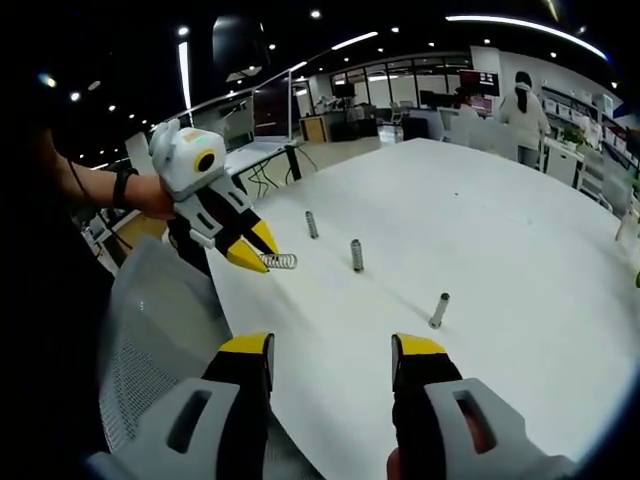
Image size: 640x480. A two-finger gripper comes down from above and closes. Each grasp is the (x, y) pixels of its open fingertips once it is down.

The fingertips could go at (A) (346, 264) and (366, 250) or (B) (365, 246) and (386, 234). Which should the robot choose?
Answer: A

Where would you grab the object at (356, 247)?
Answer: [[342, 265], [371, 250]]

